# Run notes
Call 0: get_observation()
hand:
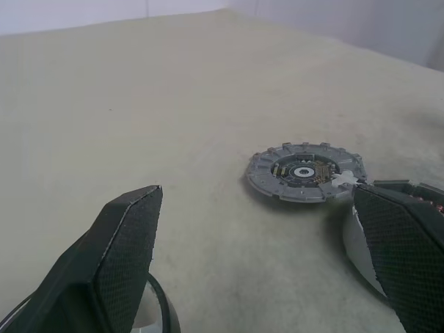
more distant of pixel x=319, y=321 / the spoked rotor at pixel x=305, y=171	the spoked rotor at pixel x=305, y=171
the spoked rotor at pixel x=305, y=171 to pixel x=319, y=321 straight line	104 mm
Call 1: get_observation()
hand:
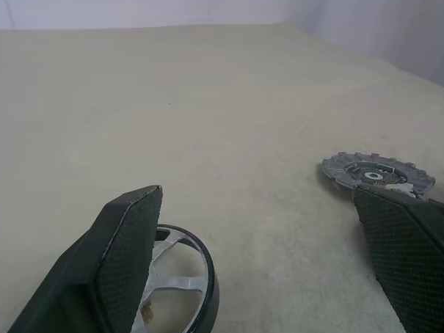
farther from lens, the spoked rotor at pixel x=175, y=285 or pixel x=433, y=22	pixel x=433, y=22
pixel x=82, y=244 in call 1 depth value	64 mm
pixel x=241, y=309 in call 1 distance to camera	150 mm
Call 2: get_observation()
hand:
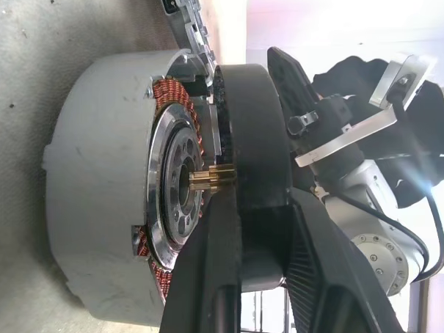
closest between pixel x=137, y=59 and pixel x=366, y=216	pixel x=137, y=59
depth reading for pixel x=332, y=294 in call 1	163 mm
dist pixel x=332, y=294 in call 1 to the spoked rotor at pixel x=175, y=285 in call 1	90 mm
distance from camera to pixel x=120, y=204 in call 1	77 mm
